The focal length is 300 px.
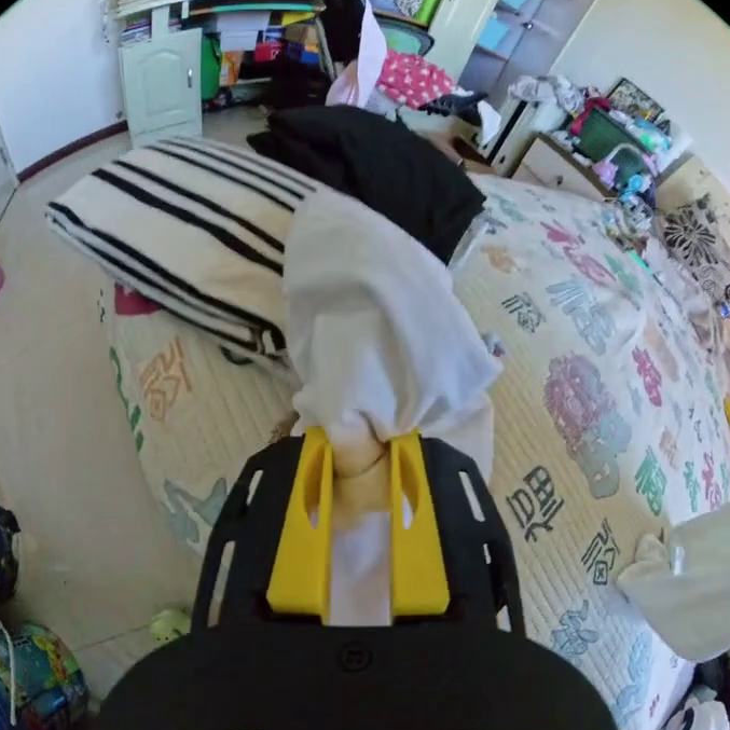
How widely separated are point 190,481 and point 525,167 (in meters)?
2.120

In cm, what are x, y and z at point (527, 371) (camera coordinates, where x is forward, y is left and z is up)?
(33.3, -19.4, -0.2)

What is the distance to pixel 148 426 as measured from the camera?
219mm

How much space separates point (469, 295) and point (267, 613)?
0.380 m

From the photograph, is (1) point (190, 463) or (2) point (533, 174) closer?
(1) point (190, 463)

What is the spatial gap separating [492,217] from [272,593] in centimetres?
61.7

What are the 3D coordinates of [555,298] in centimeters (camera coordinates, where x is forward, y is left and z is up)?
(43.2, -30.4, 11.8)

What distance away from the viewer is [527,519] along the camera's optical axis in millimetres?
242

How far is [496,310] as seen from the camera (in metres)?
0.369

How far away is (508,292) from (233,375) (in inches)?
14.26

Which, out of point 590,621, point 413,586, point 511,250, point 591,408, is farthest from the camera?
point 511,250

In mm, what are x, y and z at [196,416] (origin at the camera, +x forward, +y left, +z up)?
(225, 139, -38)

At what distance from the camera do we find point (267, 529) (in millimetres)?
71

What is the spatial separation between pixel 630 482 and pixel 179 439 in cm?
54.3

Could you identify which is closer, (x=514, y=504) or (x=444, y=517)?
(x=444, y=517)

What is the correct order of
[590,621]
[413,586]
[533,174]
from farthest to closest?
[533,174] > [590,621] > [413,586]

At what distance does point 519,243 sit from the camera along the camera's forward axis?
0.485 meters

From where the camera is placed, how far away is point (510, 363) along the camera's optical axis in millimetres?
330

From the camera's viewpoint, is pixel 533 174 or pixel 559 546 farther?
pixel 533 174

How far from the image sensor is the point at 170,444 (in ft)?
0.703

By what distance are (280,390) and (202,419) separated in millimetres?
70

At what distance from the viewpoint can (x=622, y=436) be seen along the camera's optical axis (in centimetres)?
33.9

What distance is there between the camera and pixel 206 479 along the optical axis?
0.204 metres
